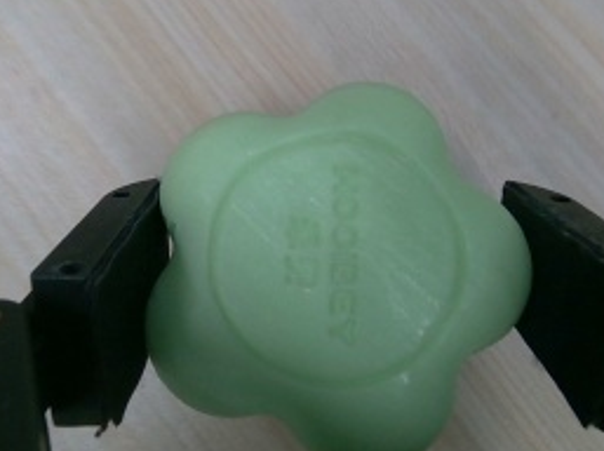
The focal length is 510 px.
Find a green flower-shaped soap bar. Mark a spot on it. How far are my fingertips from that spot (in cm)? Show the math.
Where the fingertips would meet: at (321, 203), depth ≈ 11.2 cm
Green flower-shaped soap bar: at (346, 278), depth ≈ 7.0 cm
Ahead = object depth - fingertip depth = 7.0 - 11.2 = -4.2 cm
Right of the fingertips ≈ 0.0 cm
Down from the fingertips ≈ 0.8 cm
Total distance = sqrt(ahead^2 + right^2 + down^2) = sqrt((-4.2)^2 + 0.0^2 + 0.8^2) = 4.3 cm
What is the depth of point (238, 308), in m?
0.071
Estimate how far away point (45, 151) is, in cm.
13.1
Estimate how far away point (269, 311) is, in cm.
7.1
